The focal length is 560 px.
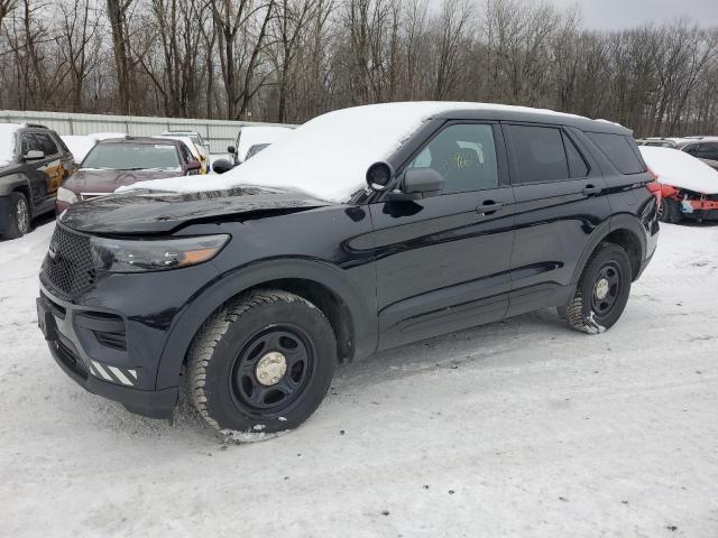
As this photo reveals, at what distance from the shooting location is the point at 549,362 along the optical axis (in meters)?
3.96

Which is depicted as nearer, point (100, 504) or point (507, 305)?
point (100, 504)

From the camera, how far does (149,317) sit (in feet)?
7.91

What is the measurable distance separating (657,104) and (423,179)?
57756mm

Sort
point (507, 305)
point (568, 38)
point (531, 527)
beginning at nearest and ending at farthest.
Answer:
point (531, 527)
point (507, 305)
point (568, 38)

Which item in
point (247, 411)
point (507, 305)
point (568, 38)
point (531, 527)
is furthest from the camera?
point (568, 38)

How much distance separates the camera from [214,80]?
38.4 metres

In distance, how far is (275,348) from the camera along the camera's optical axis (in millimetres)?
2785

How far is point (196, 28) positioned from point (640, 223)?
35.3 m

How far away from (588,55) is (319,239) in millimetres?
54215

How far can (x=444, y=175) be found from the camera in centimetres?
340

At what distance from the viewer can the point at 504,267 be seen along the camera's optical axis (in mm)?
3668

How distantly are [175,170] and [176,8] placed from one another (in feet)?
96.4

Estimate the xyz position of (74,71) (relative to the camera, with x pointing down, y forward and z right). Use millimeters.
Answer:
(-12341, 34781, -17725)

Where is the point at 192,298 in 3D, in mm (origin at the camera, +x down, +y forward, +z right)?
(132, 2471, -738)

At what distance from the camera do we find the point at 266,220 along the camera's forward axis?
8.93 ft

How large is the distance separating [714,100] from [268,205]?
61084 mm

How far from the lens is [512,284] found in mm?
3736

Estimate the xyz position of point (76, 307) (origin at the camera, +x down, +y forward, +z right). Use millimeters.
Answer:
(176, 2535, -1282)

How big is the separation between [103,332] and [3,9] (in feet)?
107

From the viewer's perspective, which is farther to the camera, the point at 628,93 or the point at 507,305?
the point at 628,93

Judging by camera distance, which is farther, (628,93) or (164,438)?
(628,93)

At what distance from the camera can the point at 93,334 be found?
8.26 ft
